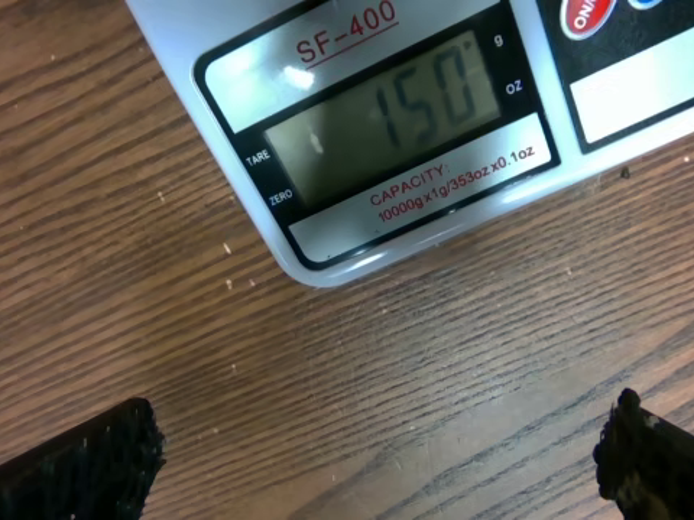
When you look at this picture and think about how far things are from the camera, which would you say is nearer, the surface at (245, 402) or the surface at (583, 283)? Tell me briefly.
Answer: Pretty sure it's the surface at (583, 283).
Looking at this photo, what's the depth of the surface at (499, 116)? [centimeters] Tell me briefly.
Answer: Maybe 10.6 centimeters.
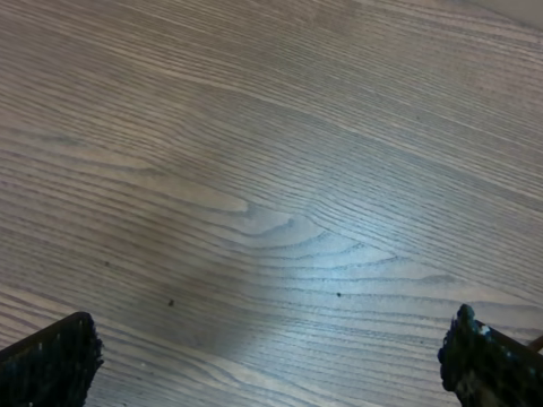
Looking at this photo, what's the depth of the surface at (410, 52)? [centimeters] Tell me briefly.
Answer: Maybe 33.7 centimeters.
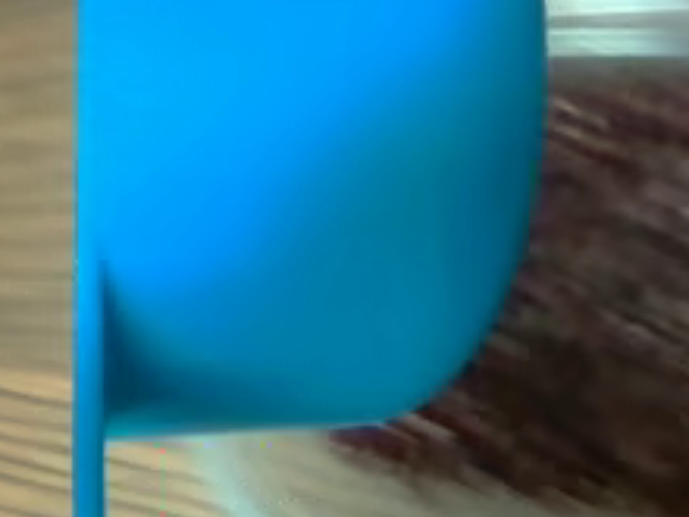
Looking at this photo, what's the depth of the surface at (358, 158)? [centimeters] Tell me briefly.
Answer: Maybe 9.6 centimeters.
